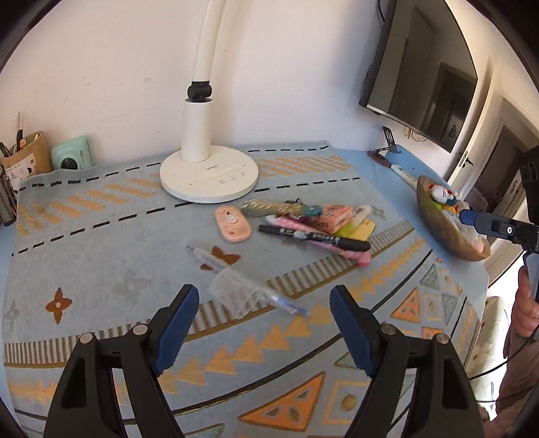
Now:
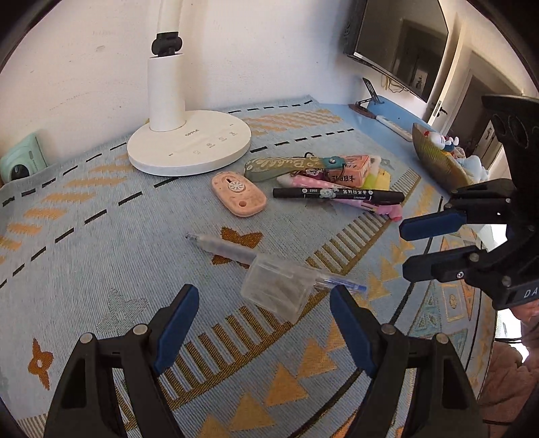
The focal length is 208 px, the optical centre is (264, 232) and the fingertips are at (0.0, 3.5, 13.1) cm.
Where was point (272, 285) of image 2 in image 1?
[235, 292]
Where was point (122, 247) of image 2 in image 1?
[142, 244]
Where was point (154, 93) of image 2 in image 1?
[186, 130]
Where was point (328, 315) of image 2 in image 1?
[269, 323]
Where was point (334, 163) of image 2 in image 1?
[312, 211]
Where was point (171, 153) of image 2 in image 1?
[192, 183]
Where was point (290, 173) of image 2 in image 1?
[276, 214]
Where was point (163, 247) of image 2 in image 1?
[170, 250]
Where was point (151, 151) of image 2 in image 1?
[177, 178]
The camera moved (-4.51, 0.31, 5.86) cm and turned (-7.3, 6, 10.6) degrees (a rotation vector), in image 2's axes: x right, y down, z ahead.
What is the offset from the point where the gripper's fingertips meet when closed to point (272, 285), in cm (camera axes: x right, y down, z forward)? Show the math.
In image 1: (235, 292)
Lens distortion: small
Corrected for the turn = (235, 292) rotated by (7.3, -6, -10.6) degrees = (223, 271)
Shift in x = 223 - 272 = -49 px
Pixels from centre = 223 - 264 = -41 px
Depth = (focal length * move right - pixels from centre * move ahead) / shift = (208 * (-4.51) - (-41) * 5.86) / (-49) = (-938.08 - (-240.26)) / (-49) = -697.82 / (-49) = 14.2 cm
Right of the camera = (x - centre x) * depth / focal length = (272 - 264) * 14.2 / 208 = 0.5 cm
Down from the camera = (y - centre y) * depth / focal length = (285 - 232) * 14.2 / 208 = 3.6 cm
From the fingertips = (right, down, depth) - fingertips = (0.5, 3.6, 14.2) - (0.0, 3.5, 13.1) = (0.5, 0.1, 1.1) cm
Would the fingertips close on that exact spot? maybe
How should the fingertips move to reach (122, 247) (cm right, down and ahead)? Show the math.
In image 1: (142, 244)
Lens distortion: too large to triangulate
Estimated depth ≈ 13.5 cm
Right of the camera ≈ -11.2 cm
Down from the camera ≈ 1.2 cm
From the fingertips = (right, down, depth) - fingertips = (-11.2, 1.2, 13.5) - (0.0, 3.5, 13.1) = (-11.2, -2.3, 0.4) cm
Would the fingertips close on that exact spot? no
